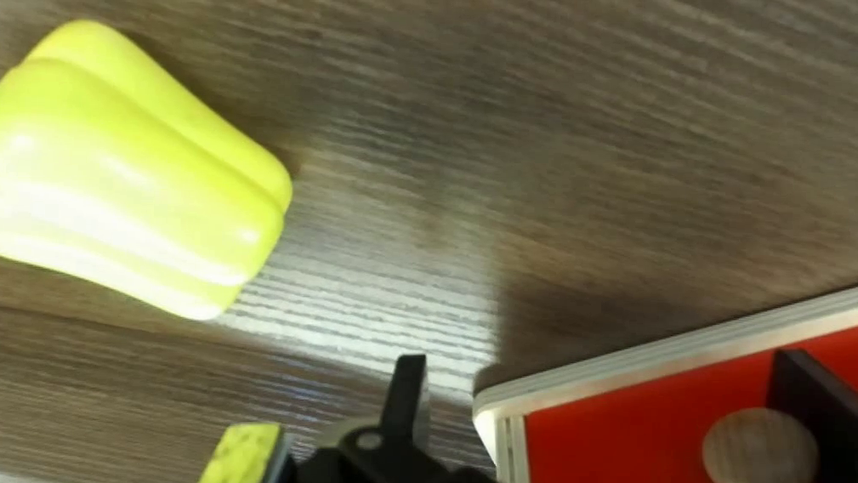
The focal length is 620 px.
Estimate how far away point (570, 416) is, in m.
0.19
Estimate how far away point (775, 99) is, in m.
0.15
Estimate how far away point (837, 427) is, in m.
0.13
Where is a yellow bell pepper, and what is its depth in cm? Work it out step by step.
Pixel: (120, 170)
Endpoints: (66, 274), (141, 49)
Apparent span = √((141 − 66)² + (274 − 49)²) = 237 px
Actual span ≈ 5.0 cm
Depth = focal length × actual span / apparent span = 620 × 5.0 / 237 = 13.1 cm
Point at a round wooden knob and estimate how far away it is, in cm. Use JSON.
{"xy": [758, 451], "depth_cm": 14.6}
